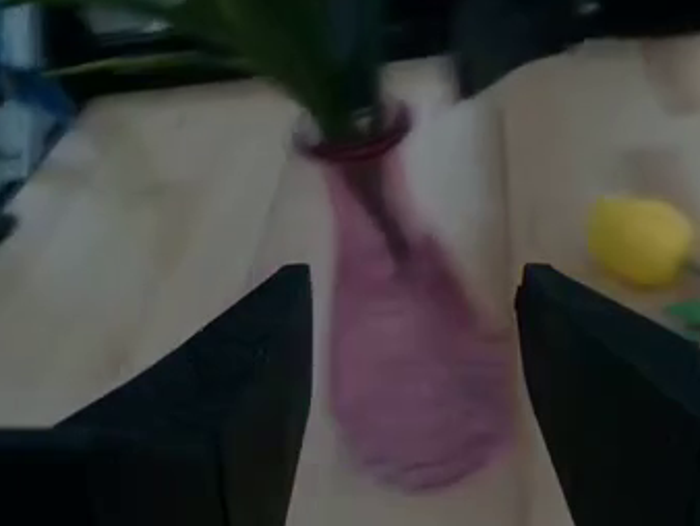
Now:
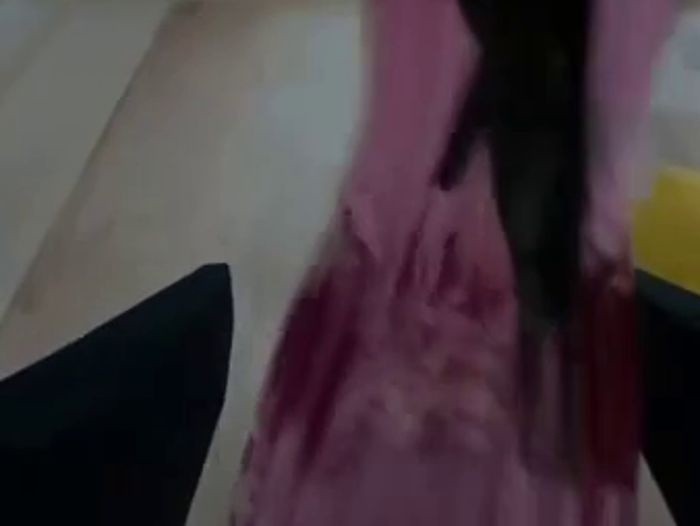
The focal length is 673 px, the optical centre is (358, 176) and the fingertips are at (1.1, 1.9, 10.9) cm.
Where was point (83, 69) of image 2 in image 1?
[250, 159]
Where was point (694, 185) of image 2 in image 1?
[617, 205]
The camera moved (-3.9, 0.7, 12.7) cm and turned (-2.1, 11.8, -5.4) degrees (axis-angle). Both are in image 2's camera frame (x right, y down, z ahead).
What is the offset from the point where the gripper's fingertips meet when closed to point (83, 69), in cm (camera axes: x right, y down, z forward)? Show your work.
In image 1: (250, 159)
Lens distortion: small
Without the rotation = (250, 159) rotated by (2.1, -11.8, 5.4) degrees = (104, 115)
Shift in y = 115 − 69 = 46 px
Pixels from centre = 115 − 176 = -61 px
Depth = (focal length × move down − pixels from centre × move ahead) / shift = (673 × 0.7 − (-61) × 12.7) / 46 = (471.1 − (-774.7)) / 46 = 1245.8 / 46 = 27.1 cm
Right of the camera = (x − centre x) × depth / focal length = (83 − 358) × 27.1 / 673 = -11.1 cm
Down from the camera = (y − centre y) × depth / focal length = (69 − 176) × 27.1 / 673 = -4.3 cm
Offset = (right, down, depth) − fingertips = (-11.1, -4.3, 27.1) − (1.1, 1.9, 10.9) = (-12.2, -6.2, 16.2) cm
Between the fingers? no
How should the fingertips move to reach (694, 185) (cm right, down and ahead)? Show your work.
In image 1: (617, 205)
Lens distortion: small
Without the rotation = (617, 205) rotated by (2.1, -11.8, 5.4) degrees = (465, 196)
Shift in x = 465 − 694 = -229 px
Pixels from centre = 465 − 358 = 107 px
Depth = (focal length × move right − pixels from centre × move ahead) / shift = (673 × (-3.9) − 107 × 12.7) / (-229) = (-2624.7 − 1358.9) / (-229) = -3983.6 / (-229) = 17.4 cm
Right of the camera = (x − centre x) × depth / focal length = (694 − 358) × 17.4 / 673 = 8.7 cm
Down from the camera = (y − centre y) × depth / focal length = (185 − 176) × 17.4 / 673 = 0.2 cm
Offset = (right, down, depth) − fingertips = (8.7, 0.2, 17.4) − (1.1, 1.9, 10.9) = (7.6, -1.7, 6.5) cm
Between the fingers? no
